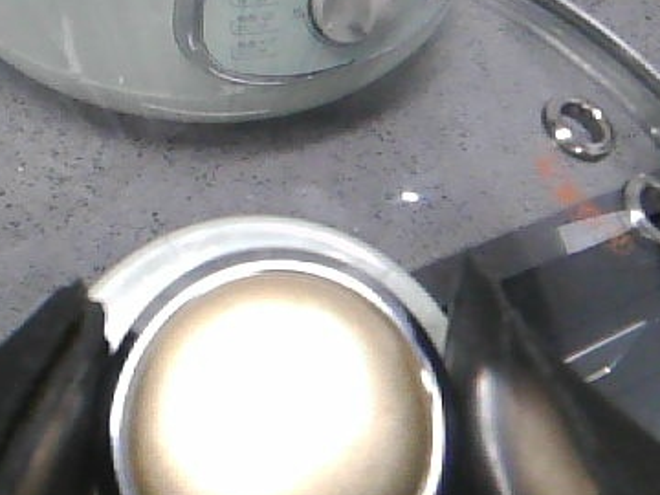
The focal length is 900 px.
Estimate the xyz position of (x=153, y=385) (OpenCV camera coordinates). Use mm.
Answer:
(-21, 16, 106)

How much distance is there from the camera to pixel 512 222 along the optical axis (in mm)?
370

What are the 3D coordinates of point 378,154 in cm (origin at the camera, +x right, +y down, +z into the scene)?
(2.1, -4.0, 38.4)

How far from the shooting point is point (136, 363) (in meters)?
0.107

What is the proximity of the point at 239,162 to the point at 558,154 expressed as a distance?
139 mm

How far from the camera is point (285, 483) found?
103mm

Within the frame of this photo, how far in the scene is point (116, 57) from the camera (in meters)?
0.322

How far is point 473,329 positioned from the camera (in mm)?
113

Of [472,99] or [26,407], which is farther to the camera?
[472,99]

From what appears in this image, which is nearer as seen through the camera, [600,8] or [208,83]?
[208,83]

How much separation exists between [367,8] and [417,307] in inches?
8.26

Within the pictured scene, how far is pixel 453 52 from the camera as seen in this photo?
428 mm

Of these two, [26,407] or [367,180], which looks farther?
[367,180]

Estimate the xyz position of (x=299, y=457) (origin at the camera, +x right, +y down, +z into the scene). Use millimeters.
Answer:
(-3, 23, 104)

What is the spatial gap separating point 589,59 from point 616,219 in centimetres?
18.9

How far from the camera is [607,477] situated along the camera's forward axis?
82mm

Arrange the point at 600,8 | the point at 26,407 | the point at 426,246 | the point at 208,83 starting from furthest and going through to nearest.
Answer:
the point at 600,8, the point at 426,246, the point at 208,83, the point at 26,407

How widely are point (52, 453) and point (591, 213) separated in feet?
1.033

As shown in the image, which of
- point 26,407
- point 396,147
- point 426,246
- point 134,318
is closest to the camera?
point 26,407

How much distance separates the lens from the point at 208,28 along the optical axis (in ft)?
1.001

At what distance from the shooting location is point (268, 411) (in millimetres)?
106

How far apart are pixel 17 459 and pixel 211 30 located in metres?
0.240

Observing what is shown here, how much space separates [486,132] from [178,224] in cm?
14.4
